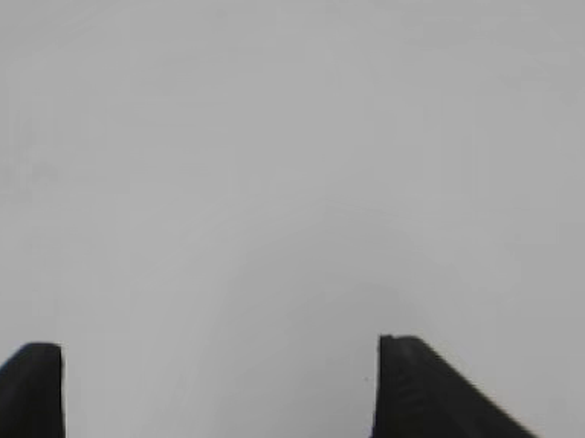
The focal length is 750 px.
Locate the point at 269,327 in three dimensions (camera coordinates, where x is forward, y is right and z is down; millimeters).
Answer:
(392, -12, 57)

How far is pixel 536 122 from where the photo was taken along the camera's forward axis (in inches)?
19.56

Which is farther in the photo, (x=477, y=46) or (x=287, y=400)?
(x=477, y=46)

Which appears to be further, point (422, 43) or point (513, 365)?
point (422, 43)

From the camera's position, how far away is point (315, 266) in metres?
0.417

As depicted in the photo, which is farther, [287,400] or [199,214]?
[199,214]

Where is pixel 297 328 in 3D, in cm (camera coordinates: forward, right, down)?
(39.3, 0.2, 5.8)

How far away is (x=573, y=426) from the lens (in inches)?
14.79

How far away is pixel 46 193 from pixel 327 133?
0.579ft

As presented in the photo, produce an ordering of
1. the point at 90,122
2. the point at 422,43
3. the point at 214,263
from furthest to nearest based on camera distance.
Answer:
1. the point at 422,43
2. the point at 90,122
3. the point at 214,263

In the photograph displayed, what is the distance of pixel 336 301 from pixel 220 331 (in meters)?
0.065

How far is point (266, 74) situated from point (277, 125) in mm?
48

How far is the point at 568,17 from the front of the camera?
0.562m

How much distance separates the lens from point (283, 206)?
1.442 feet

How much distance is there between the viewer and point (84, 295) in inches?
15.45

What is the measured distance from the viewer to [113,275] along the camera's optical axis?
0.402 metres

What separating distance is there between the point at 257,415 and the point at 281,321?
54mm

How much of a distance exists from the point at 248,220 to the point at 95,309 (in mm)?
101

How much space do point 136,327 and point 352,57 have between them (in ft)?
0.812

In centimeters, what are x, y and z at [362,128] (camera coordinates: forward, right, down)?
(48.2, 4.4, -5.7)

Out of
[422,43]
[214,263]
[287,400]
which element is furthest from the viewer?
[422,43]

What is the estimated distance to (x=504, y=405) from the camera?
379mm

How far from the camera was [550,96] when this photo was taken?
51.2 centimetres
